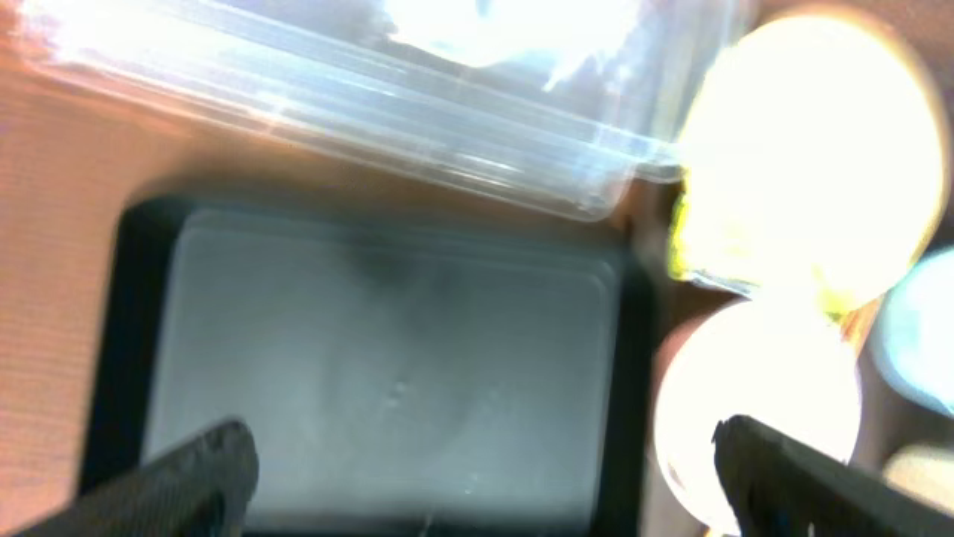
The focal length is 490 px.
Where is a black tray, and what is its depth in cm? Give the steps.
Pixel: (422, 351)
Edges: (102, 355), (646, 400)
Span in the image = sqrt((646 - 102)^2 + (400 - 355)^2) = 546 px
Physical span ≈ 27.5 cm
Distance = focal length * physical span / span in the image = 490 * 27.5 / 546 = 24.7 cm
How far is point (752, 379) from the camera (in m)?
0.298
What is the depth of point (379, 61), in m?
0.275
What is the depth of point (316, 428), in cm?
26.1
